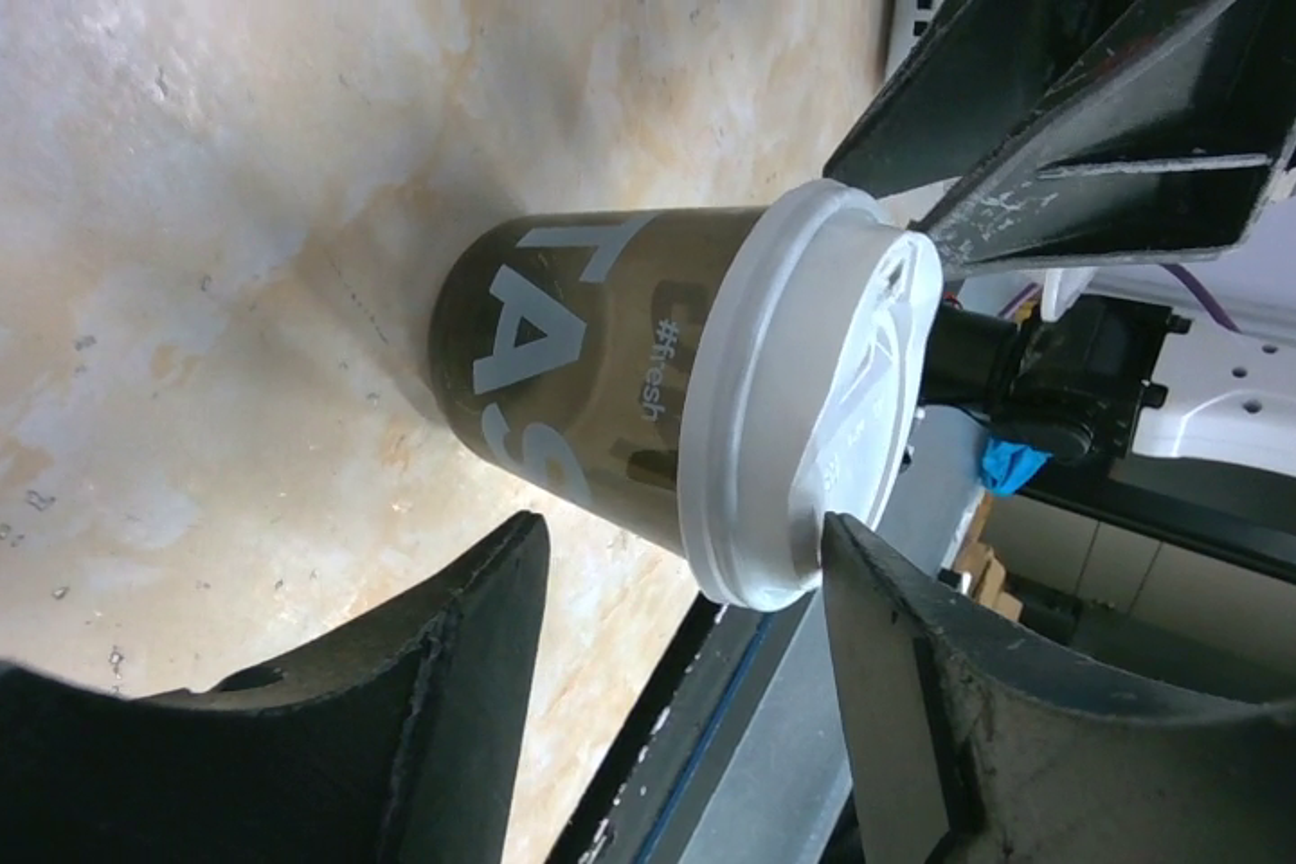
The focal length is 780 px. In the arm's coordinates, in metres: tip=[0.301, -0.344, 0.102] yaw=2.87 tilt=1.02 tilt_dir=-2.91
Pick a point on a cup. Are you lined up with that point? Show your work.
Cup: pixel (564, 369)
Where the gripper would land if lowered straight down: (682, 533)
Error right in the picture ≈ 0.009 m (measured parallel to the ground, though from here the point appears left of the landing spot)
Error up in the picture ≈ 0.022 m
Picture right, in the arm's axes = (cos(yaw), sin(yaw)) = (cos(2.87), sin(2.87)) = (-0.963, 0.268)
Picture up, in the arm's axes = (-sin(yaw), cos(yaw)) = (-0.268, -0.963)
Move = error right * picture right + error up * picture up = 0.009 * (-0.963, 0.268) + 0.022 * (-0.268, -0.963) = (-0.015, -0.019) m
Target = tip + move = (0.301, -0.344) + (-0.015, -0.019) = (0.286, -0.363) m
Distance to move = sqrt((-0.015)^2 + (-0.019)^2) = 0.024 m
Lined up (within 0.02 m)? 0.024 >= 0.02, so no
